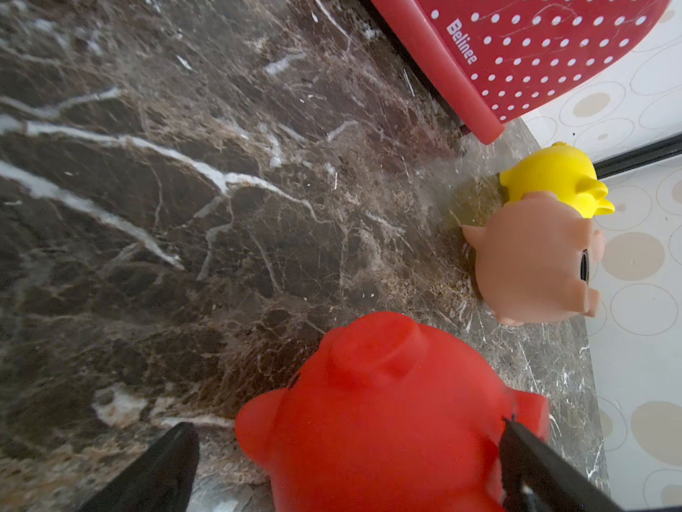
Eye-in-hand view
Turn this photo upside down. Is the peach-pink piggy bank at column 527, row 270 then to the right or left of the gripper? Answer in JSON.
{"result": "left"}
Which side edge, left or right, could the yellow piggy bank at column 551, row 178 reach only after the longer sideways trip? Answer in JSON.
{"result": "left"}
